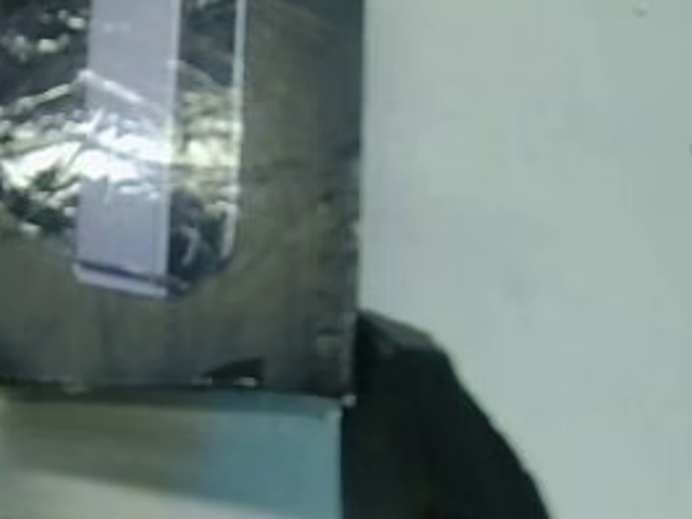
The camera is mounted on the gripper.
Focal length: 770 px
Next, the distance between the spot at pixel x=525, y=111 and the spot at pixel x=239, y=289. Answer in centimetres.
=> 13 centimetres
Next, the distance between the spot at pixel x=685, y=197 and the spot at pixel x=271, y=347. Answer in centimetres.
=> 15 centimetres
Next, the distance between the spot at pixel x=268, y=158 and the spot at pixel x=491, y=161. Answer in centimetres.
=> 10 centimetres
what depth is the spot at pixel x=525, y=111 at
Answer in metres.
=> 0.21 metres
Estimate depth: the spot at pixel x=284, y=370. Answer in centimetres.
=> 10 centimetres
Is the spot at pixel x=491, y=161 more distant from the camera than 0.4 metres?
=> no
